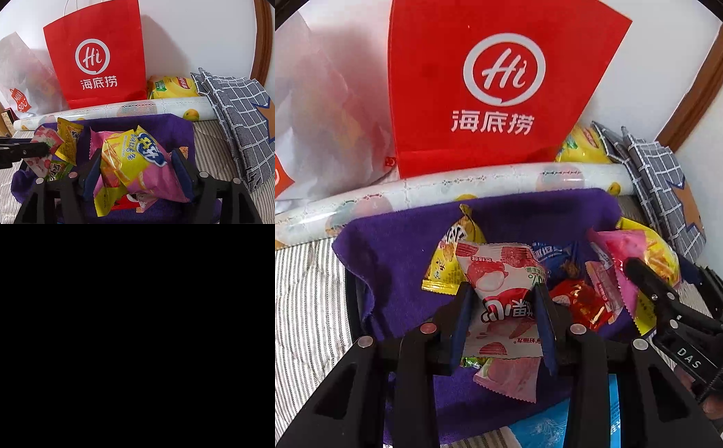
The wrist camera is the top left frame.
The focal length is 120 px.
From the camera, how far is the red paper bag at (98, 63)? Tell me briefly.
It's about 244 millimetres away.

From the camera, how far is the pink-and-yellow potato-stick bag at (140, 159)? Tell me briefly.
It's about 86 millimetres away.

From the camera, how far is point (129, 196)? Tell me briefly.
It's about 136 millimetres away.

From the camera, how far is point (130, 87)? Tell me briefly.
It's about 275 millimetres away.

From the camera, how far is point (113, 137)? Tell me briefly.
It's about 105 millimetres away.

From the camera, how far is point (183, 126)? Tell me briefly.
It's about 221 millimetres away.

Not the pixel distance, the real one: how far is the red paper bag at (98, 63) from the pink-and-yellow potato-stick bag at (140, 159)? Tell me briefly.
Around 228 millimetres.

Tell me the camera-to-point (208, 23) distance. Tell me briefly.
Point (208, 23) sits about 254 millimetres away.

